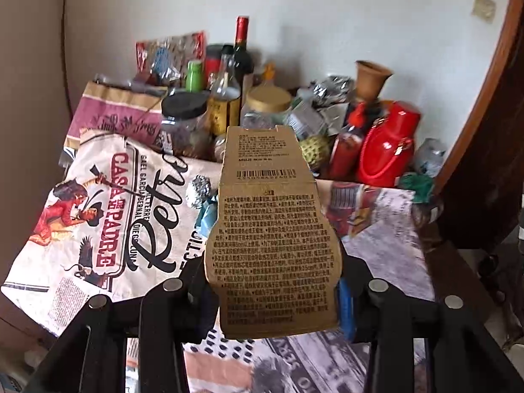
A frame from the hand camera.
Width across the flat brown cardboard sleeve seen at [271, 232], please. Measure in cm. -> 5 centimetres
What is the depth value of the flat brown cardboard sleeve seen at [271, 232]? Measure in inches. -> 4 inches
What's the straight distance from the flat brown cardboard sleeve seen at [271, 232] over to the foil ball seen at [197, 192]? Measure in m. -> 0.36 metres
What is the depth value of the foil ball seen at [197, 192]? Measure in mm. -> 433 millimetres
